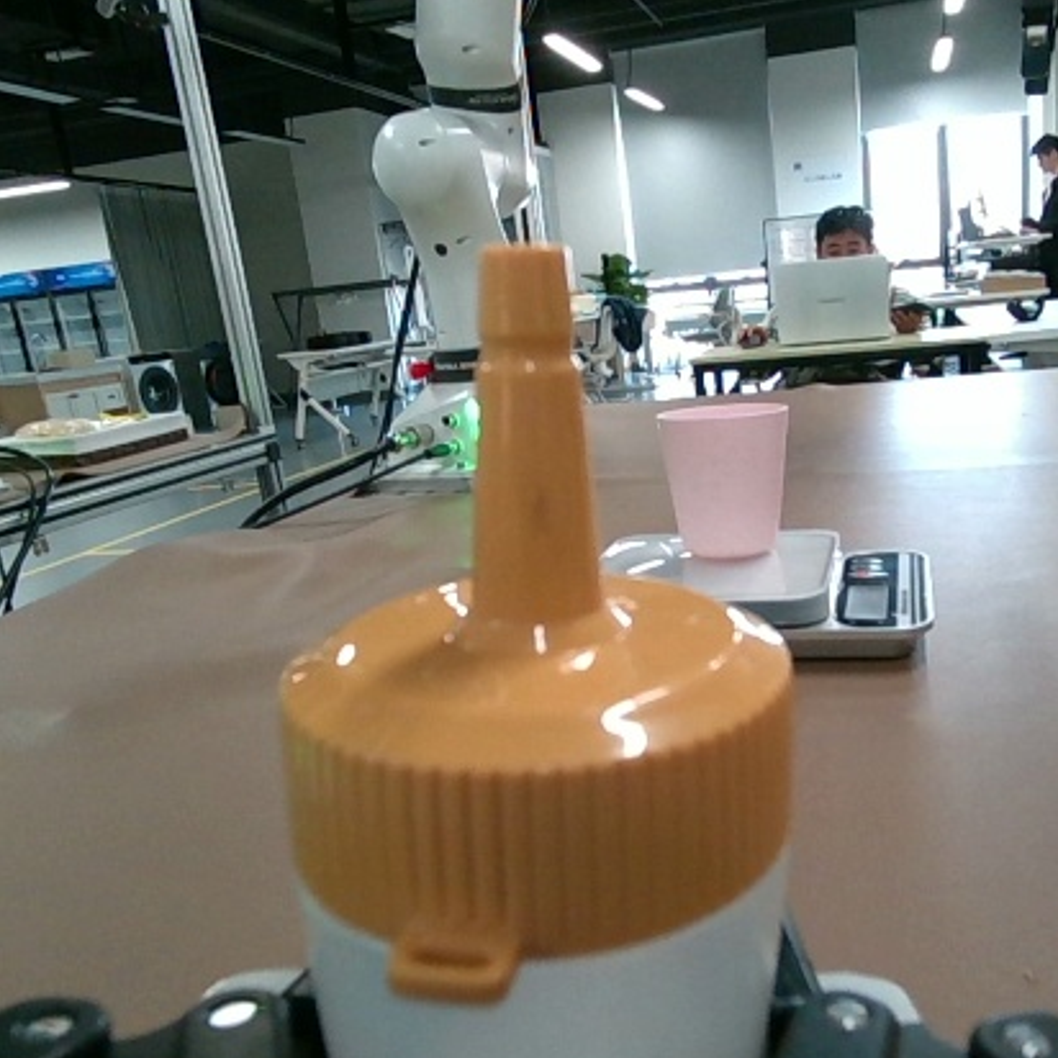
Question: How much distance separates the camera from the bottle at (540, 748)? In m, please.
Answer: 0.081

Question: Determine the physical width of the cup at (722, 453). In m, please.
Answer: 0.065

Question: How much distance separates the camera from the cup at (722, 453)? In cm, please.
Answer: 55.1

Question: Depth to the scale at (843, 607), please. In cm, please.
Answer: 53.1

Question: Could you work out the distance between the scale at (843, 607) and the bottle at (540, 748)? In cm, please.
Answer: 46.2

